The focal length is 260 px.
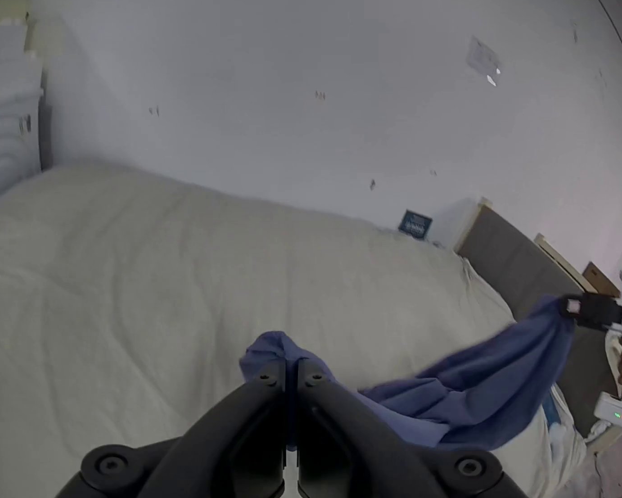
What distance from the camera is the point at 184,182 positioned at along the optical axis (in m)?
0.977

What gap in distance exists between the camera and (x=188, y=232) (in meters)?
0.651

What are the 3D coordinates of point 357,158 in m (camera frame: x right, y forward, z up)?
(0.198, 1.026, 0.382)

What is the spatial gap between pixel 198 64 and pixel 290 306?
93.2 cm

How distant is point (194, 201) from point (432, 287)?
0.873 meters

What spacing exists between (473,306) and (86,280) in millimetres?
1130

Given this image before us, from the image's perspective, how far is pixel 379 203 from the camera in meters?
1.148

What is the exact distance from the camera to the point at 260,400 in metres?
0.074

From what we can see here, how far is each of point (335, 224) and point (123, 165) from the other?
3.134 ft

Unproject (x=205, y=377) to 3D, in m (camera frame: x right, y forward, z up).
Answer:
(-0.166, 0.351, -0.206)

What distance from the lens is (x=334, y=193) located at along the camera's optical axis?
3.607 ft

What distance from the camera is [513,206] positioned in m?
1.232

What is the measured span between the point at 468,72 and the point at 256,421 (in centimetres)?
136.6

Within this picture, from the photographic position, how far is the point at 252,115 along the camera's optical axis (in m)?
0.885

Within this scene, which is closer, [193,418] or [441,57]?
[193,418]

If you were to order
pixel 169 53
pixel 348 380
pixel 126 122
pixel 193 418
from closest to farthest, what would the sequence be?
pixel 193 418, pixel 348 380, pixel 169 53, pixel 126 122

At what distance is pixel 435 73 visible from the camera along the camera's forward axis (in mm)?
844

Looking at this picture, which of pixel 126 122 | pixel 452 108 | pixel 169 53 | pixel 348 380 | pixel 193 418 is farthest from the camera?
pixel 452 108

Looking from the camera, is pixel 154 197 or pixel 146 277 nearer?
pixel 146 277

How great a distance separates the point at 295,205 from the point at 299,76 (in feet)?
1.781

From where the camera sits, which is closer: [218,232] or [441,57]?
[218,232]

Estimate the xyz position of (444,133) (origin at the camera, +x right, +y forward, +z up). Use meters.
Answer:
(0.618, 0.993, 0.523)

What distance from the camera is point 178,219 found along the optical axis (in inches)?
26.96
